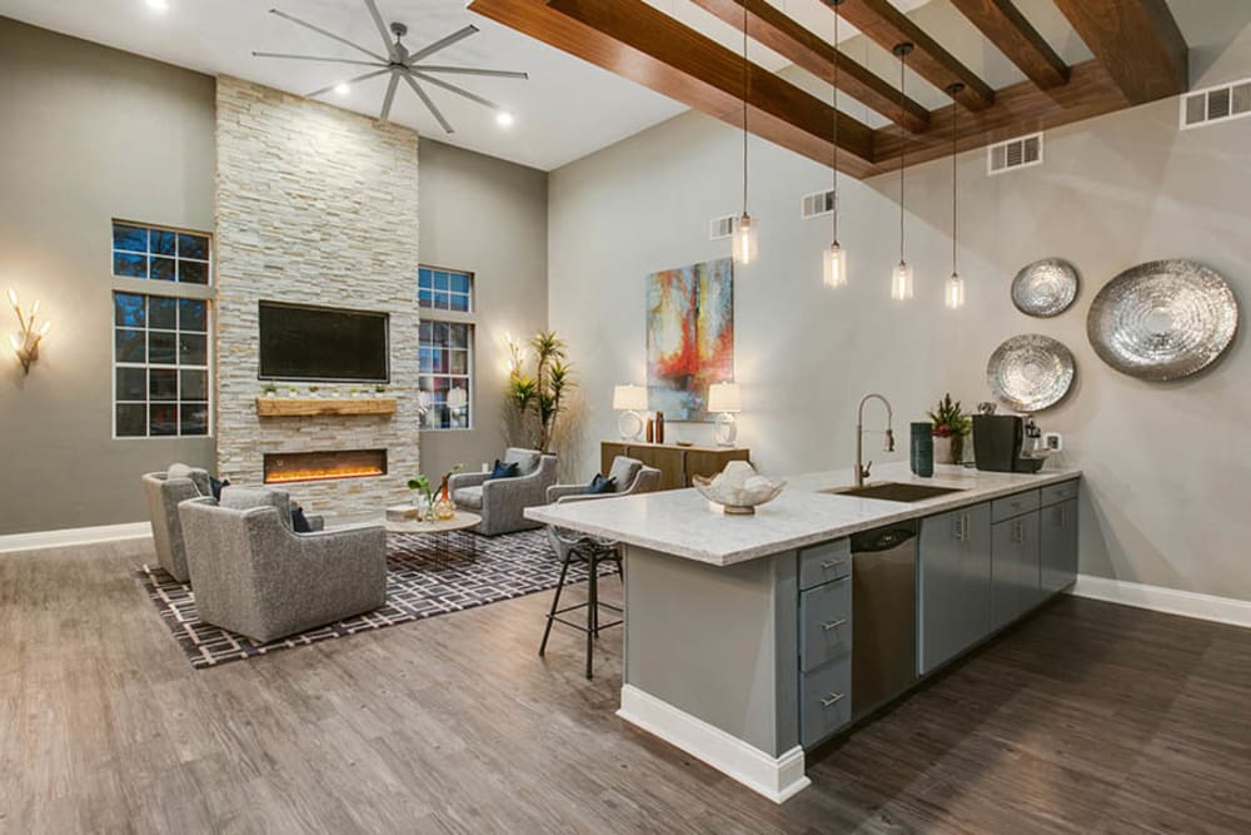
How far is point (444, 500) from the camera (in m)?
5.352
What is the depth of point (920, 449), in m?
3.879
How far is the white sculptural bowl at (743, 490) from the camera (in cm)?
260.2
